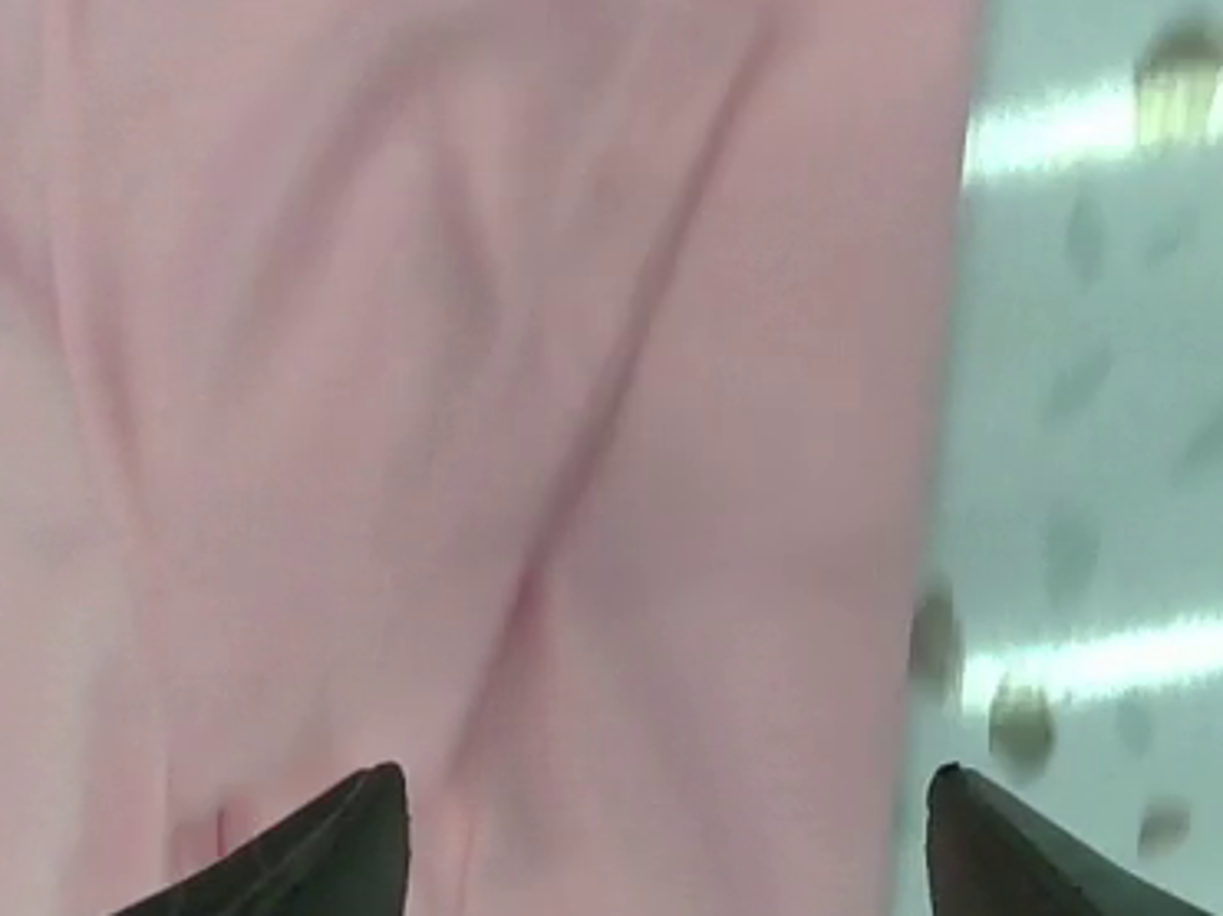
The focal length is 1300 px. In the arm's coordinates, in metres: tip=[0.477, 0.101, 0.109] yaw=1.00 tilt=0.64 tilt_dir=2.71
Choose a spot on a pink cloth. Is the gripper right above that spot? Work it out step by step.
Pink cloth: pixel (308, 304)
Spot straight below the gripper: (722, 617)
Gap right in the image ≈ -0.073 m
Gap up in the image ≈ 0.056 m
Image right, in the arm's axes = (cos(yaw), sin(yaw)) = (cos(1.00), sin(1.00)) = (0.540, 0.841)
Image up, in the arm's axes = (-sin(yaw), cos(yaw)) = (-0.841, 0.540)
Move = gap right × image right + gap up × image up = -0.073 × (0.540, 0.841) + 0.056 × (-0.841, 0.540) = (-0.087, -0.031) m
Goal = tip + move = (0.477, 0.101) + (-0.087, -0.031) = (0.390, 0.070) m
Distance to move = √((-0.087)² + (-0.031)²) = 0.092 m
Lined up (within 0.02 m)? 0.092 ≥ 0.02, so no
